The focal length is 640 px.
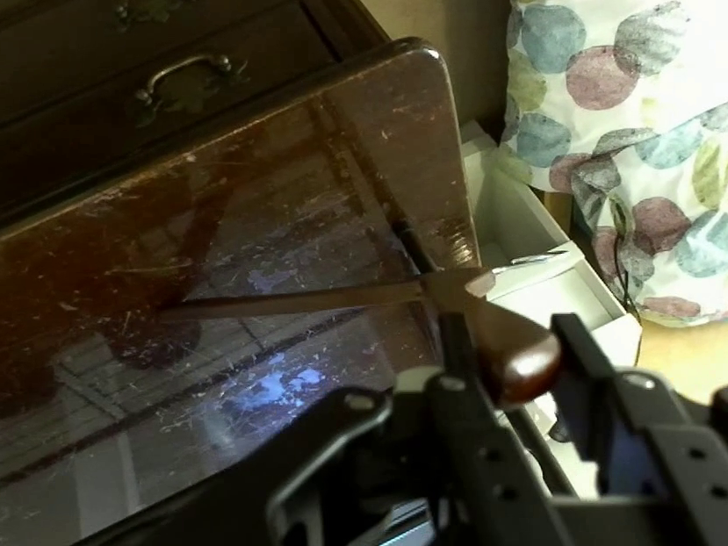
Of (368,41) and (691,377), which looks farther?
(691,377)

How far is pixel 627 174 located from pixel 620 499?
1.278 m

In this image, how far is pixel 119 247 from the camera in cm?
46.6

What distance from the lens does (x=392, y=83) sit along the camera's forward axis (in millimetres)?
448

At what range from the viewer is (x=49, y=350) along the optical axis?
51.8cm

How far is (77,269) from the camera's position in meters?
0.467

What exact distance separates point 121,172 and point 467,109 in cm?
128.0

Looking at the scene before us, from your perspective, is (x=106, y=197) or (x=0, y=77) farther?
(x=0, y=77)

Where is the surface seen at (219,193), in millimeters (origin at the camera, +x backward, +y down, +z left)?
(-462, -56, 102)

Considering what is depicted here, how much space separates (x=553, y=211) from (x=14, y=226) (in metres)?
1.262

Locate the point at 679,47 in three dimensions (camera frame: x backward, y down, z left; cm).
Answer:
(-109.4, -39.1, -54.7)

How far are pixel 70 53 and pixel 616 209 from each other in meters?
1.070

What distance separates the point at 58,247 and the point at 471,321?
370 millimetres

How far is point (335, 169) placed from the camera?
1.600ft

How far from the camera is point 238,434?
74.0 centimetres

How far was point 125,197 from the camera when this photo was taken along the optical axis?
43.6 centimetres

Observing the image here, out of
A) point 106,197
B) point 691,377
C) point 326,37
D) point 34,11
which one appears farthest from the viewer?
point 691,377

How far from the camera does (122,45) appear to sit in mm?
551

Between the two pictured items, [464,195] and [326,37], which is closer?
[326,37]

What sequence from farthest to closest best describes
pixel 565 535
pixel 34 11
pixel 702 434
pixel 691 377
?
pixel 691 377
pixel 34 11
pixel 702 434
pixel 565 535

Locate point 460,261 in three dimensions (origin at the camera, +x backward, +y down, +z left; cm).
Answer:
(-64.5, -1.2, -9.8)

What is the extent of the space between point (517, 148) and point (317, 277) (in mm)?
921

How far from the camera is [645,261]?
1305mm
